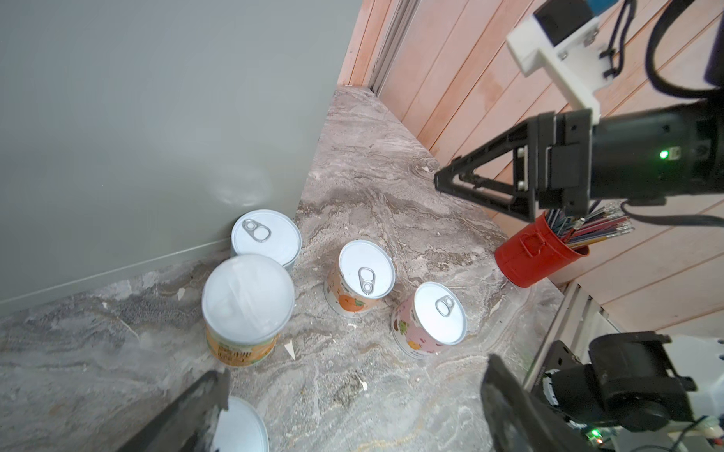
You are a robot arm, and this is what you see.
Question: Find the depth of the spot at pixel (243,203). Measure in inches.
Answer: approximately 11.1 in

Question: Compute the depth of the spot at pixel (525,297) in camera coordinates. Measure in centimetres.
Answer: approximately 51.7 cm

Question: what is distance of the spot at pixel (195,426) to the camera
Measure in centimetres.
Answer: approximately 7.6 cm

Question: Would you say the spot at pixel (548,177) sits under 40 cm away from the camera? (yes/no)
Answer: yes

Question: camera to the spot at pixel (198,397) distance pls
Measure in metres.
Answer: approximately 0.078 m

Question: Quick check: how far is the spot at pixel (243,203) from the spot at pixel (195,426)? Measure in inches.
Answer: approximately 9.3 in

